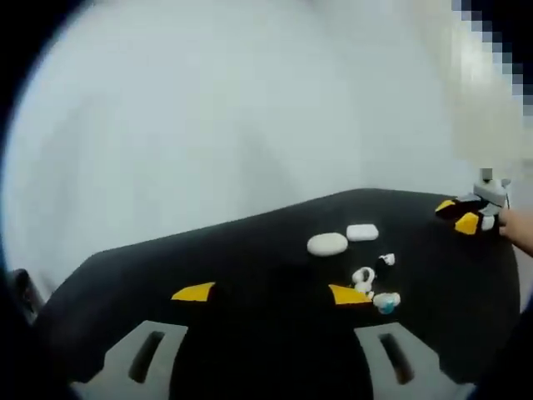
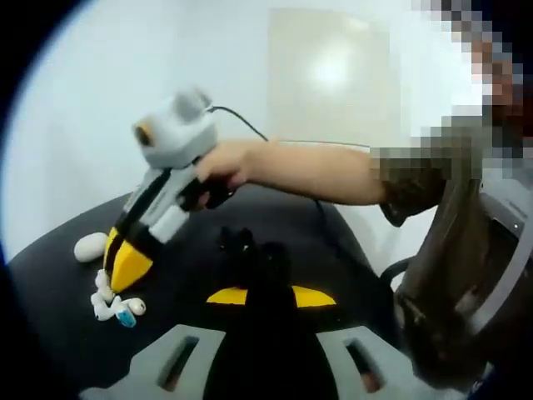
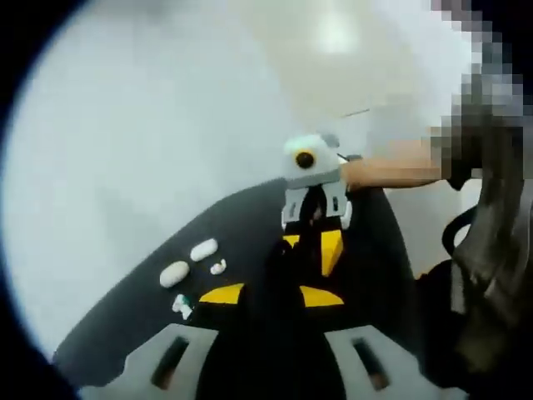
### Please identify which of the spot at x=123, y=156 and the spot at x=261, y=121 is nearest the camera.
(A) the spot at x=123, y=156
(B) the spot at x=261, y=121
A

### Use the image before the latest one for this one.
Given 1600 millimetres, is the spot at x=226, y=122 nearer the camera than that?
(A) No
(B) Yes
B

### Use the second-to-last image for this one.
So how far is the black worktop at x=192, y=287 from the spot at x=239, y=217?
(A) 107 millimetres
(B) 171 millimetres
B

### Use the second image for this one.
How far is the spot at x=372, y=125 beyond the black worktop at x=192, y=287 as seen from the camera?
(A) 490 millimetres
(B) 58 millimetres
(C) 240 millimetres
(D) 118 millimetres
A

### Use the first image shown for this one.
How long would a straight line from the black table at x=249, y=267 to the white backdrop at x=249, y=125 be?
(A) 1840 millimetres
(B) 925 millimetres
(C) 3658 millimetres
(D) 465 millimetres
D

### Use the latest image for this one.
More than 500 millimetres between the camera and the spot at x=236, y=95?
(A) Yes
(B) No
A

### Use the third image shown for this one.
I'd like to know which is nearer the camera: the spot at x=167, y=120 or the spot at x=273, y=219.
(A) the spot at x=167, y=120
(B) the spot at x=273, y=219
B

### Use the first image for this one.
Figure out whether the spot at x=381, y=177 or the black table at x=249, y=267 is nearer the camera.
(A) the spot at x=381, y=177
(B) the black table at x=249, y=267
B

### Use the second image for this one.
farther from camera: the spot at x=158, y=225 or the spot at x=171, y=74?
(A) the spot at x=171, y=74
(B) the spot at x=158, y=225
A

